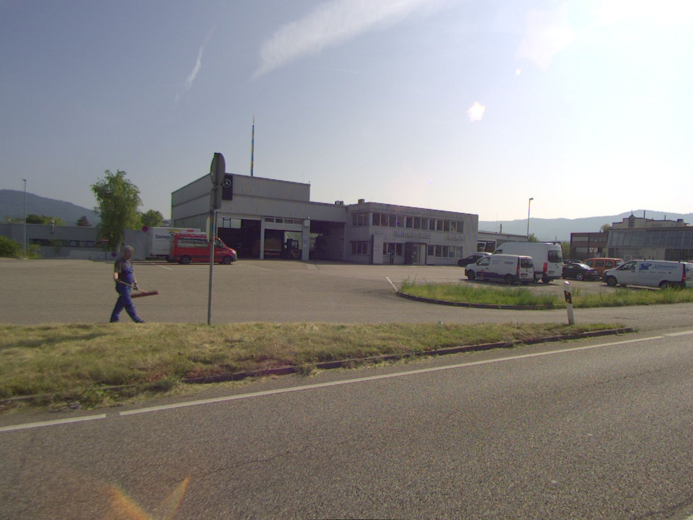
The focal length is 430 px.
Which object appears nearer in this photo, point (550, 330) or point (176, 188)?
point (550, 330)

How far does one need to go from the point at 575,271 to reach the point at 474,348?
99.7 feet

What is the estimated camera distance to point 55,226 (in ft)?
259

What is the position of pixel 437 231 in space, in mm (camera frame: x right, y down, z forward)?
(11357, -3429, 52725)

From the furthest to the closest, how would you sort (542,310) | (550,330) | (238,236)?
(238,236)
(542,310)
(550,330)

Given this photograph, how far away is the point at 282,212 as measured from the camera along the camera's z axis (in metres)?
47.0

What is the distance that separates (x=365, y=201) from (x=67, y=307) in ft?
126

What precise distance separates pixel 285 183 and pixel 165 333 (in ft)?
137

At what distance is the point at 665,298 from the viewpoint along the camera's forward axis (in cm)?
1904

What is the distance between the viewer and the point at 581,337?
28.9 feet

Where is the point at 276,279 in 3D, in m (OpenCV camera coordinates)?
(-3.49, 0.92, 21.42)

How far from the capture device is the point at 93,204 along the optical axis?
2966 inches

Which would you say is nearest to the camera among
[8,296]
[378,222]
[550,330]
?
[550,330]

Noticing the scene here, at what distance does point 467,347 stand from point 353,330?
6.68 feet

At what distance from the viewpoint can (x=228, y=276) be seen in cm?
2177

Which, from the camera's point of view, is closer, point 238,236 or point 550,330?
point 550,330

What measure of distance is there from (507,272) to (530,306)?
11160 mm

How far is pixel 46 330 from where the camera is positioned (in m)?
6.74

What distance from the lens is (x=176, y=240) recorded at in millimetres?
33458

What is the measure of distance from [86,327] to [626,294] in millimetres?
20401

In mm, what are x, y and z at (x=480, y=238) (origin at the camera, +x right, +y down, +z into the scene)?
(20418, -3170, 64480)

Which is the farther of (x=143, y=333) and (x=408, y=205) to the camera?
(x=408, y=205)

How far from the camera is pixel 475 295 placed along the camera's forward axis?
15882mm
